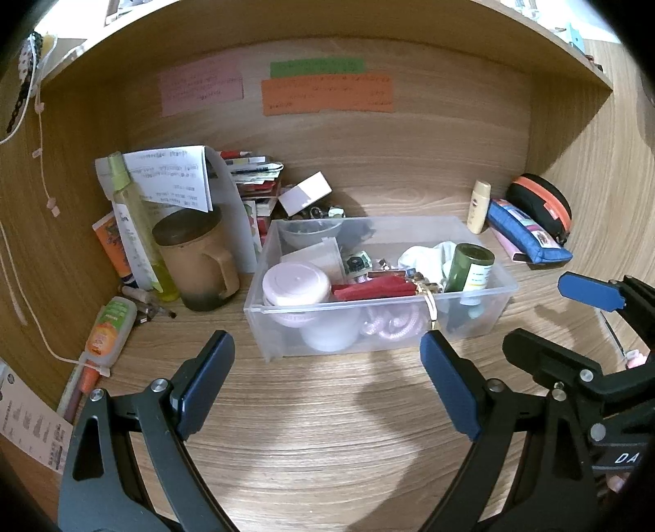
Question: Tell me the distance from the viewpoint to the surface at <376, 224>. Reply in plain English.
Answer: Its depth is about 32.1 cm.

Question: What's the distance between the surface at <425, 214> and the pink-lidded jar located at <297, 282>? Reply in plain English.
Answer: Roughly 33.3 cm.

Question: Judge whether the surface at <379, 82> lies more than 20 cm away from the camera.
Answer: Yes

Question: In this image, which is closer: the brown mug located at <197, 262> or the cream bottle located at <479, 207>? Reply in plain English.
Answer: The nearer one is the brown mug.

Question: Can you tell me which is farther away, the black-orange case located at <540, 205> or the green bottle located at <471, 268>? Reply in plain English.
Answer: I'd go with the black-orange case.

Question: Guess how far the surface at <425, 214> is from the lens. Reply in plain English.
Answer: 44.7 cm.

